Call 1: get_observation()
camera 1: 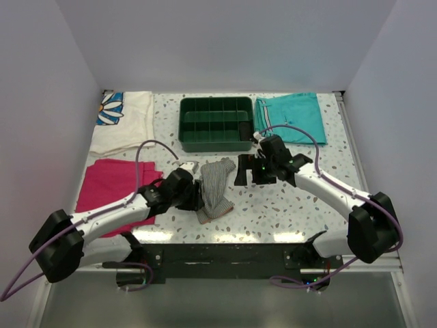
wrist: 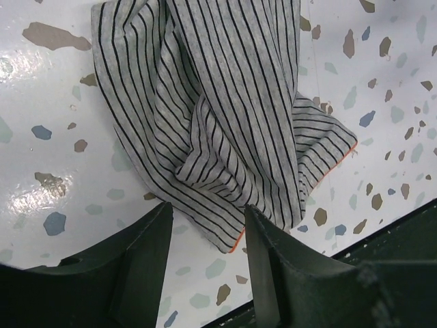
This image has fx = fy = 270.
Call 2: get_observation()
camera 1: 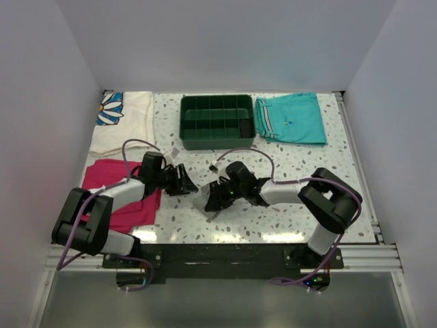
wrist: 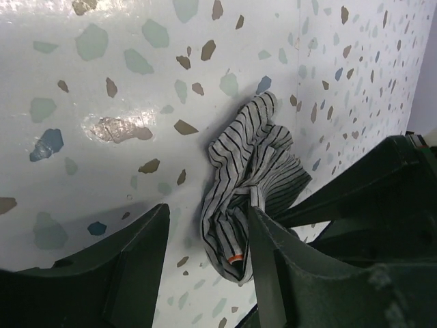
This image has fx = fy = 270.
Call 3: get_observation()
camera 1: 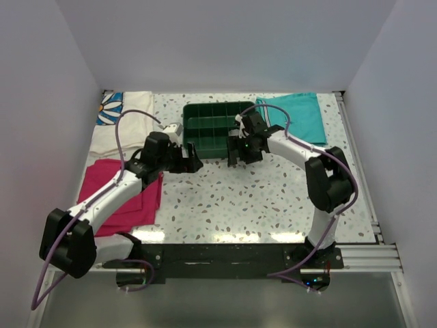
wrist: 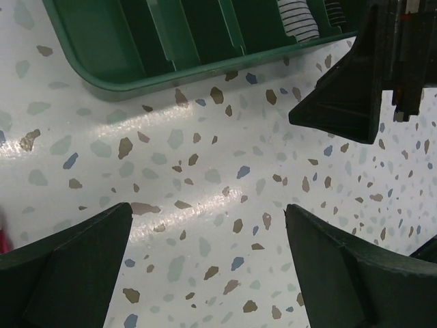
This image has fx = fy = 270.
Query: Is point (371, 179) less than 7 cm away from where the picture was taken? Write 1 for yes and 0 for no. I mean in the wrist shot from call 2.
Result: 0
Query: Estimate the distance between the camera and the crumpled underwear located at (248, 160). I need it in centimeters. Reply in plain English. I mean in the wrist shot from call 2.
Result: Relative to the camera, the crumpled underwear located at (248, 160) sits at a depth of 18.9 cm.
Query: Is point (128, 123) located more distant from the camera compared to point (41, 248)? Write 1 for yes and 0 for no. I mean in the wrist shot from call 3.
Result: 1
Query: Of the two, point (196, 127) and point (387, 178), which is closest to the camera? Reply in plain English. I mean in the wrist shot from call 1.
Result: For point (196, 127) versus point (387, 178), closer to the camera is point (196, 127).
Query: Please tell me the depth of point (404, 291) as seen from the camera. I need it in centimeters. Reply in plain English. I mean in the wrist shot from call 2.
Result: Point (404, 291) is at a depth of 3.1 cm.
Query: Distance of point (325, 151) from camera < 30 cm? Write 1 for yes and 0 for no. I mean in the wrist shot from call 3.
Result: 0
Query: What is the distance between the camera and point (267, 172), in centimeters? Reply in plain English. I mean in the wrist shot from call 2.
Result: Along the camera's viewing axis, point (267, 172) is 19.2 cm out.
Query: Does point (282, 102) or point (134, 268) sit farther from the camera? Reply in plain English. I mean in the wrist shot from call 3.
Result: Of point (282, 102) and point (134, 268), the one sitting further away is point (282, 102).
